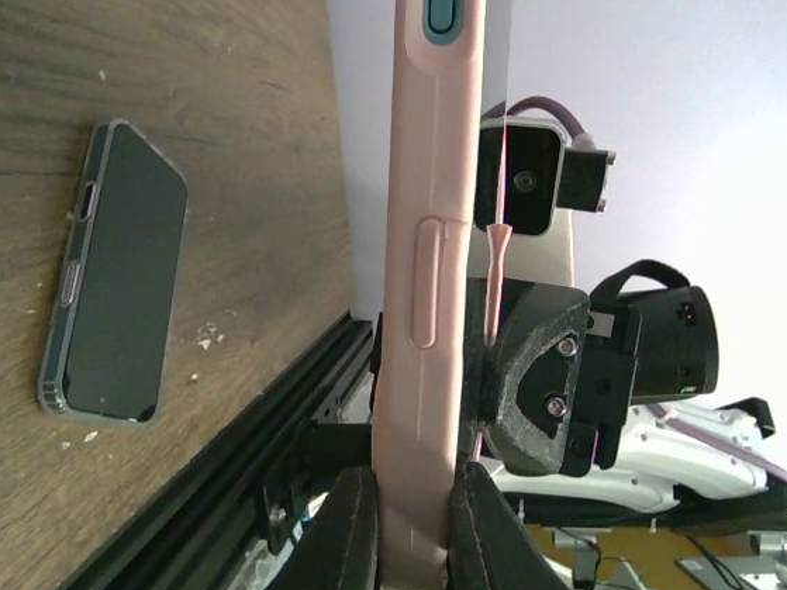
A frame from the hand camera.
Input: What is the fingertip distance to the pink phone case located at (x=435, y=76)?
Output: 6.8 cm in a straight line.
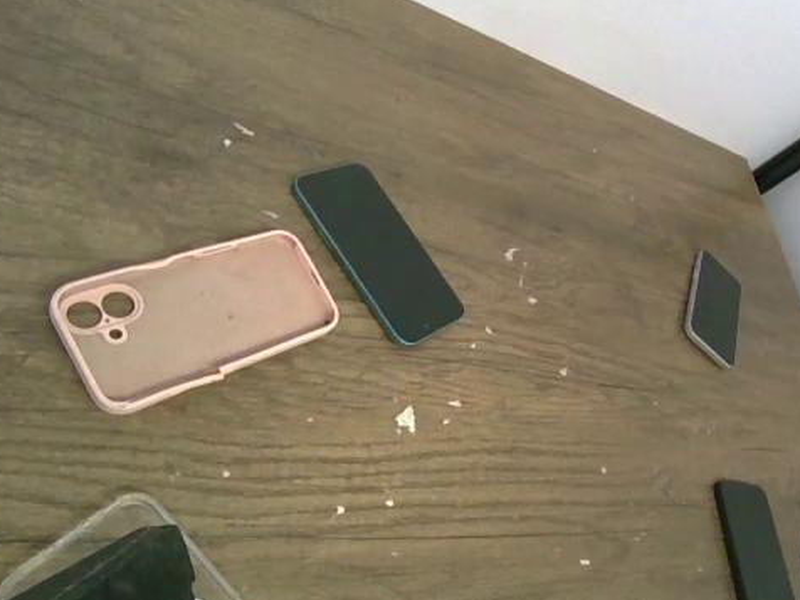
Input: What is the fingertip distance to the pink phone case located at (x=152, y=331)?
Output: 32.9 cm in a straight line.
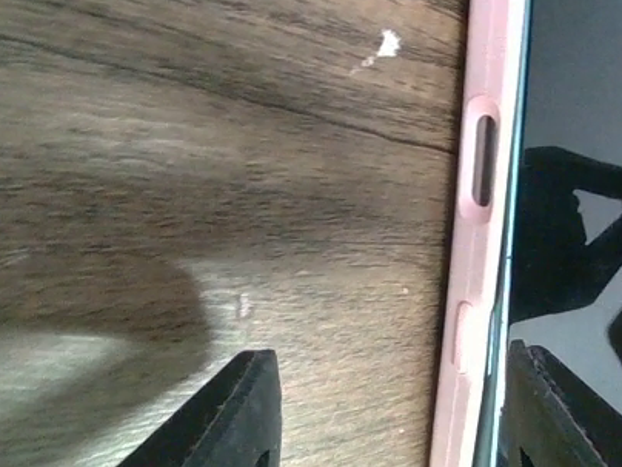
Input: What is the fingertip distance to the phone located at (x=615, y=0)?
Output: 9.5 cm in a straight line.
